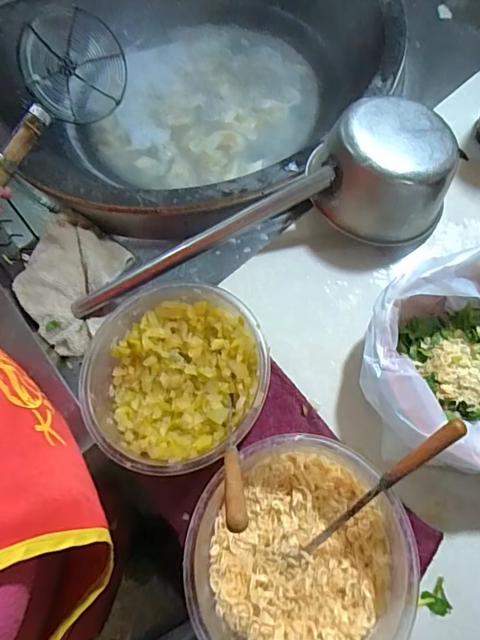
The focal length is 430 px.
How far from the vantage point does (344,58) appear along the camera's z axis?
68.0 cm

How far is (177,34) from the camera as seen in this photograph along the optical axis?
0.775 meters

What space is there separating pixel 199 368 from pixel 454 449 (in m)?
0.224

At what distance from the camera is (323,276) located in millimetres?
479

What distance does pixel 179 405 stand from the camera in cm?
39.5

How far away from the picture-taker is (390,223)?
0.433 m

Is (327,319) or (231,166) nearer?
(327,319)

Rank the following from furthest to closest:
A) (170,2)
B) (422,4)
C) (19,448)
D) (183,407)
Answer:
(170,2) > (422,4) > (183,407) > (19,448)

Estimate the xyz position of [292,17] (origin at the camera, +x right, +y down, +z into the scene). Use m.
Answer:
(0.092, -0.535, 0.700)

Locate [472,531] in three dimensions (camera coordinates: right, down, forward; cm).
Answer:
(20.5, 18.3, 38.3)

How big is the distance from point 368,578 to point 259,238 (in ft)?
1.274

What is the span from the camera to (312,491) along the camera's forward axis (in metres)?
0.366

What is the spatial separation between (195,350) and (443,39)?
0.667 m

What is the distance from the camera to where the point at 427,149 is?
390 millimetres

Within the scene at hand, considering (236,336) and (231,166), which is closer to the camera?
(236,336)

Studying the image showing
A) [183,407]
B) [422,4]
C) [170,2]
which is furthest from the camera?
[170,2]

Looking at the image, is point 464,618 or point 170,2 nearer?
point 464,618

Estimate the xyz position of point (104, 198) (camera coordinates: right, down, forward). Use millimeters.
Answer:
(-169, -155, 543)

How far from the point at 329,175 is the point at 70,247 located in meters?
0.347

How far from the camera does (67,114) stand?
1.994 feet

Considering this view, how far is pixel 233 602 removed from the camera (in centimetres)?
33.9

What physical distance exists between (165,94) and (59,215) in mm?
329

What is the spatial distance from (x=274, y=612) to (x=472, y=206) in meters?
0.456
